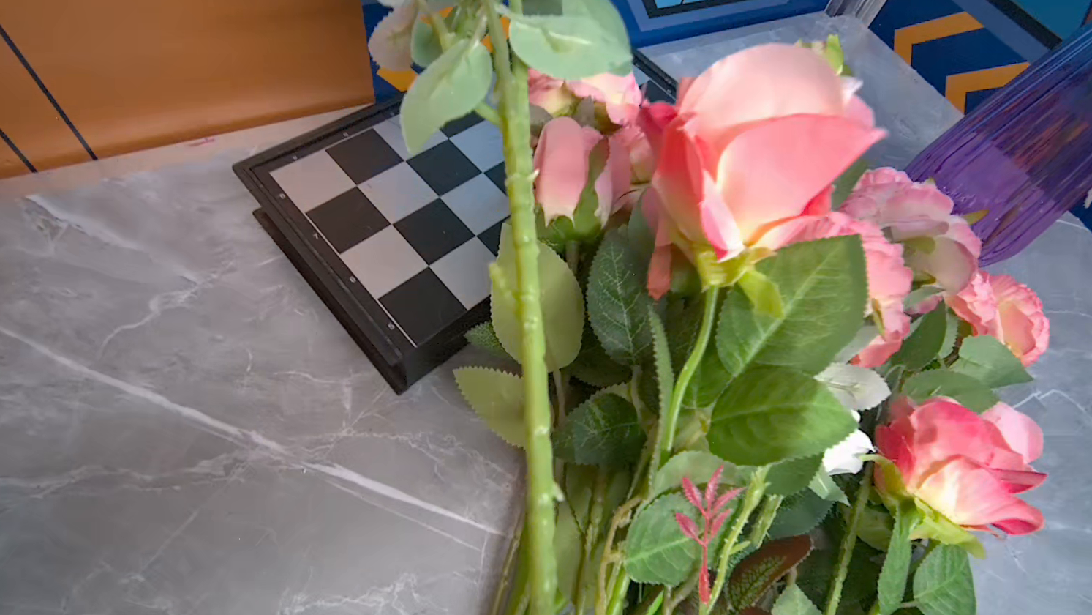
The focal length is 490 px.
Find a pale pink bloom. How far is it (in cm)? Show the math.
Position in the image: (961, 456)
Opposite edges: (955, 523), (966, 408)
Span in pixels = sqrt((966 - 955)^2 + (523 - 408)^2) = 116 px
Physical span ≈ 5.6 cm
Depth = focal length * physical span / span in pixels = 490 * 5.6 / 116 = 23.7 cm
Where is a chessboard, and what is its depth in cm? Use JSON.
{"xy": [385, 221], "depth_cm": 29.3}
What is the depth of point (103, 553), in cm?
23.1
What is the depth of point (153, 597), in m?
0.227
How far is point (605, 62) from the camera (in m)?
0.133
